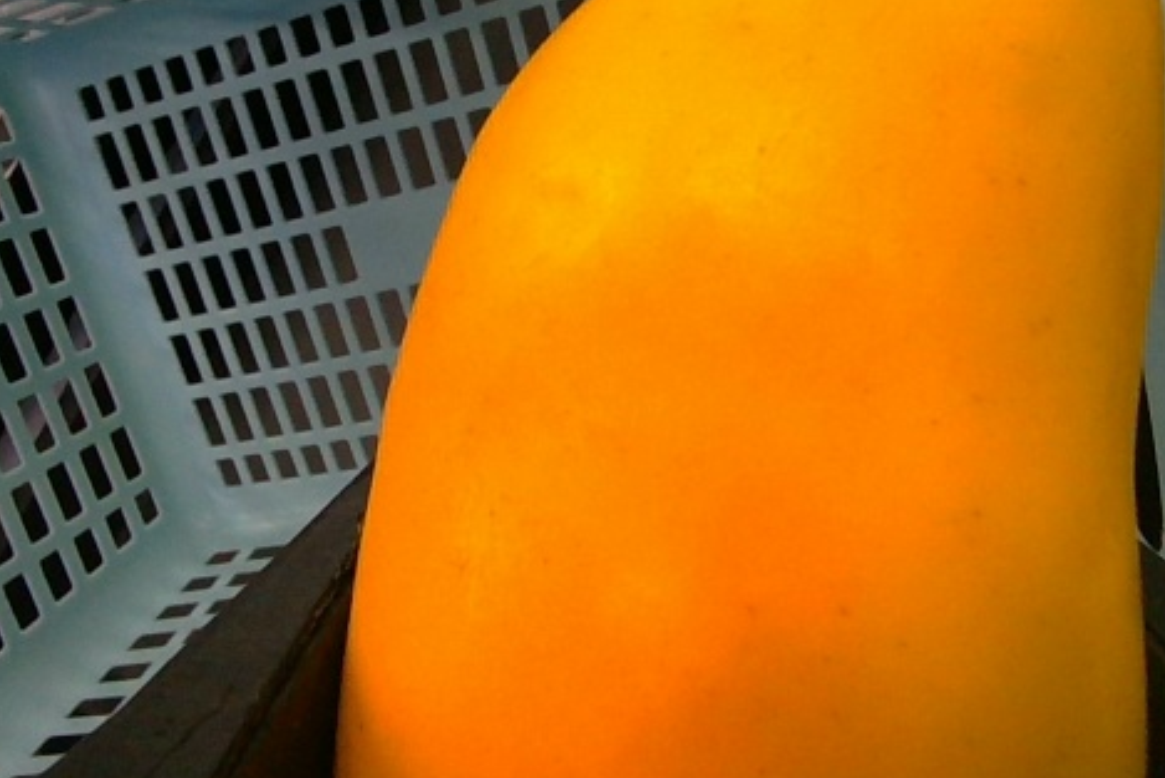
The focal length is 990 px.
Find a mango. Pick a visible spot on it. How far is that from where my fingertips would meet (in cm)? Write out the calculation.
Where the fingertips would meet: pixel (667, 483), depth ≈ 10.0 cm
Mango: pixel (751, 528), depth ≈ 6.2 cm
Ahead = object depth - fingertip depth = 6.2 - 10.0 = -3.8 cm
Right of the fingertips ≈ 0.2 cm
Down from the fingertips ≈ -0.6 cm
Distance = √(ahead² + right² + down²) = √((-3.8)² + 0.2² + (-0.6)²) = 3.9 cm
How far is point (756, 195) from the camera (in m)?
0.06
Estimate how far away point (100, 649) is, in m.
0.33
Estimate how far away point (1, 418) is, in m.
0.33
